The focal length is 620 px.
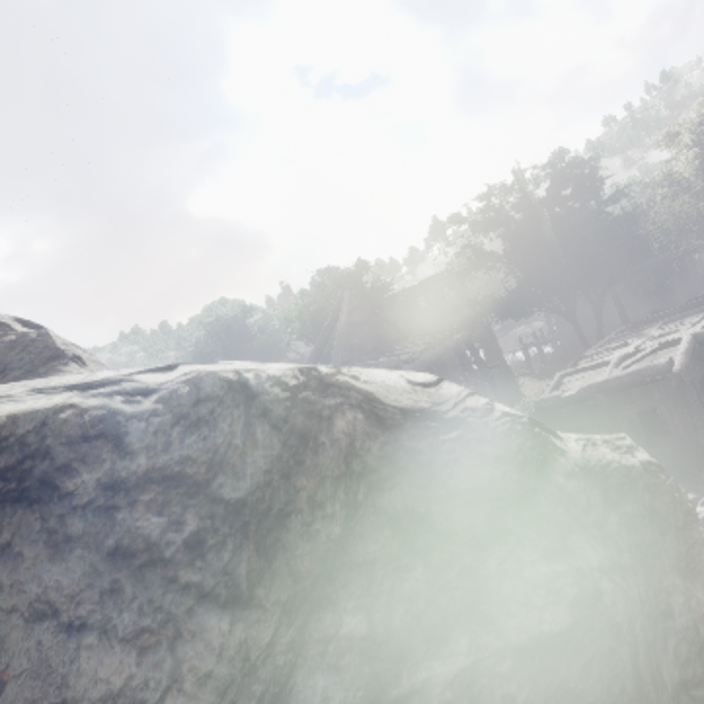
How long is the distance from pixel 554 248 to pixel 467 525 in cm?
3083

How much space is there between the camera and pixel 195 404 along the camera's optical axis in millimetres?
1444

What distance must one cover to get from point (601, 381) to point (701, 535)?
1585cm

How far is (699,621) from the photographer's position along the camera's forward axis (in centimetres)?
194

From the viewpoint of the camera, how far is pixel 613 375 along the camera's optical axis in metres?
16.8

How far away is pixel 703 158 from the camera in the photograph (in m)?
25.7

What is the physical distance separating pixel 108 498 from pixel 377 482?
574 millimetres

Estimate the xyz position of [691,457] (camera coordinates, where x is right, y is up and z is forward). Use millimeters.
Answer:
(9171, -2862, 15611)

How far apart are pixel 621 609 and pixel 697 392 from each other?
1693cm

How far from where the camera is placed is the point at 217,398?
1455 millimetres

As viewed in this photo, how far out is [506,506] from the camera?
155 centimetres

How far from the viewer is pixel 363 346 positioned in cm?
2777

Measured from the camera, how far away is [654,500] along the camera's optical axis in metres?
1.92

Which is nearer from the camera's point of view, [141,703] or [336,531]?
[141,703]

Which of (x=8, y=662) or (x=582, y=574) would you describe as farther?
(x=582, y=574)

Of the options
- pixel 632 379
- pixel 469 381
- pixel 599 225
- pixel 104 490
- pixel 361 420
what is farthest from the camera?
pixel 599 225

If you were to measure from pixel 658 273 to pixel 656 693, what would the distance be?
47385mm

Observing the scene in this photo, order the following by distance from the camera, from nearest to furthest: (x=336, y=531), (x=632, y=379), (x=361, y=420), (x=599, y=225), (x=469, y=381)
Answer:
(x=336, y=531) → (x=361, y=420) → (x=632, y=379) → (x=469, y=381) → (x=599, y=225)

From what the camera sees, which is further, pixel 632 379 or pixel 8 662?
pixel 632 379

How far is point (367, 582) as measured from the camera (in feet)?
4.58

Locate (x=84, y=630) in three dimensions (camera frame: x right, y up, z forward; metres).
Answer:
(-0.47, -0.51, 1.21)

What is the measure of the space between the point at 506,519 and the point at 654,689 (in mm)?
576

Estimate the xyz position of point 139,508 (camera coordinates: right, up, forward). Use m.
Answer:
(-0.41, -0.31, 1.31)
